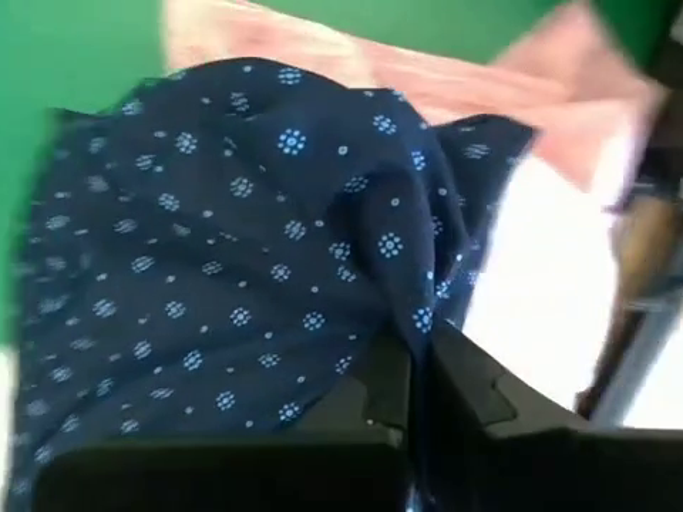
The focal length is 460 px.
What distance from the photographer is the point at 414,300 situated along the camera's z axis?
9.4 cm

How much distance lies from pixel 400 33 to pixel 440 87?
0.035 metres

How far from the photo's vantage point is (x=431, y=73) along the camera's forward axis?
0.674 ft

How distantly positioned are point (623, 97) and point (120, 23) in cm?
23.0

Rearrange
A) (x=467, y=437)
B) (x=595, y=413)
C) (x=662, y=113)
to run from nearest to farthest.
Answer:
(x=467, y=437), (x=662, y=113), (x=595, y=413)

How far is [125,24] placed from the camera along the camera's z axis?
21.5cm

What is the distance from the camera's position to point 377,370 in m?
0.071

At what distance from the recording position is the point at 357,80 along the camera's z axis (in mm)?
199

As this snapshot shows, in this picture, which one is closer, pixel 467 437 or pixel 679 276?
pixel 467 437

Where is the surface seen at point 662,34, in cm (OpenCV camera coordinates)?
(15.8, -10.9, 21.4)

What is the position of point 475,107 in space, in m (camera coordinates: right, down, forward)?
(0.061, -0.067, 0.203)

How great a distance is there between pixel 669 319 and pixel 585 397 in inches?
2.67

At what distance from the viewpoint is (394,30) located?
215mm

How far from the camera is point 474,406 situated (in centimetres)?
6.2

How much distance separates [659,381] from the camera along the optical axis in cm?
26.9

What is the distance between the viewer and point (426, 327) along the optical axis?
3.47 inches

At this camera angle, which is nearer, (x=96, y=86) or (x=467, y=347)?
(x=467, y=347)

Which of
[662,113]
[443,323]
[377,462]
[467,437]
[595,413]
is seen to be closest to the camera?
[377,462]

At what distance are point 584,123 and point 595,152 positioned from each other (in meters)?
0.014

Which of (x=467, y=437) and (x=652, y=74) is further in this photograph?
(x=652, y=74)

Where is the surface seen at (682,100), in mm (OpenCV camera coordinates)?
(137, -63, 173)

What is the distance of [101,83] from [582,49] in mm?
226
